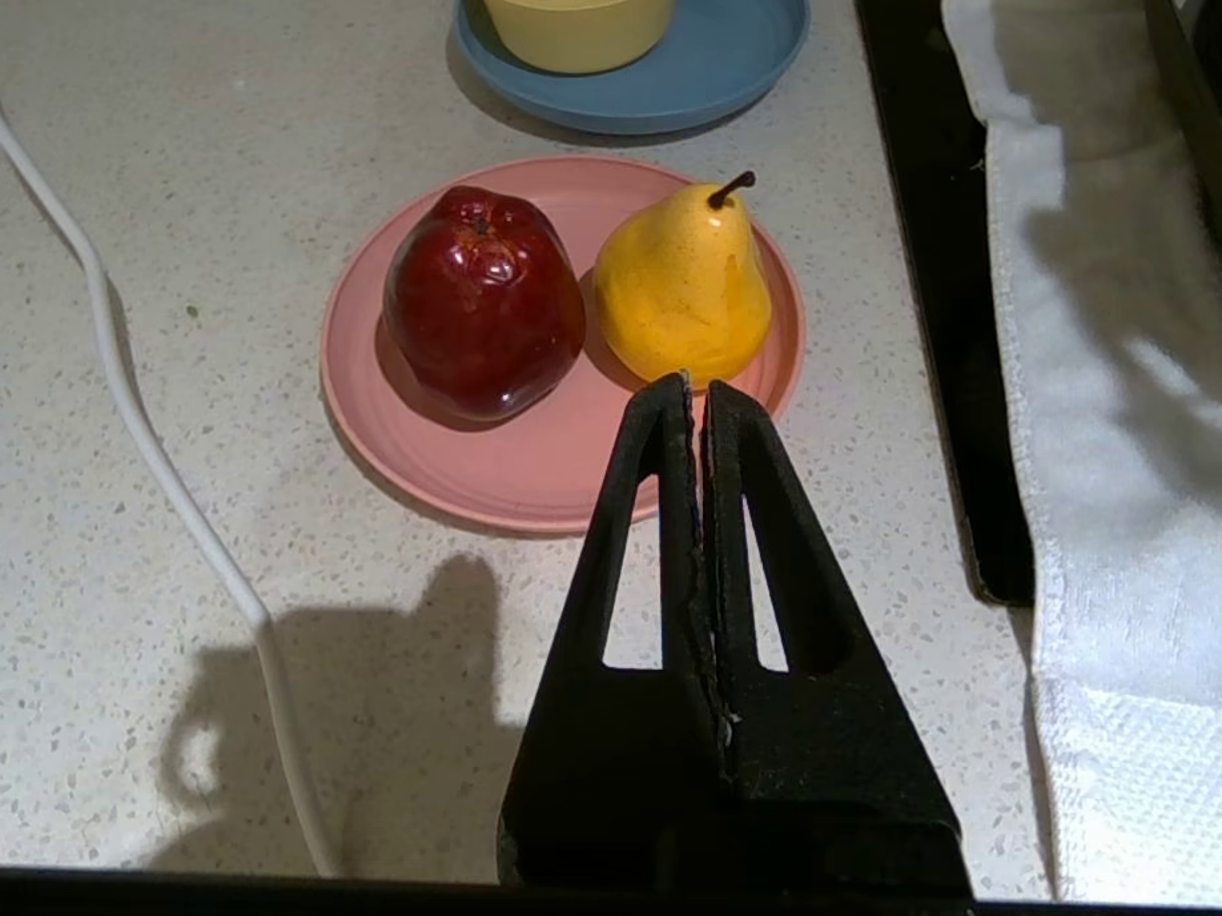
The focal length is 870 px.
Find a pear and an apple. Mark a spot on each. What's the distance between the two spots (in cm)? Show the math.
Pear: at (679, 281), depth: about 32.0 cm
Apple: at (483, 312), depth: about 30.5 cm
Offset in the image plane: about 7.1 cm
Depth offset = 32.0 - 30.5 = 1.5 cm
Straight-line distance = sqrt(offset in the image plane^2 + depth offset^2) = sqrt(7.1^2 + 1.5^2) = 7.3 cm
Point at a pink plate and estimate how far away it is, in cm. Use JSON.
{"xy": [513, 474], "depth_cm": 35.2}
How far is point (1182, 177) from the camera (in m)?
0.43
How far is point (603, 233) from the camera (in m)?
0.43
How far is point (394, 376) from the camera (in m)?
0.37
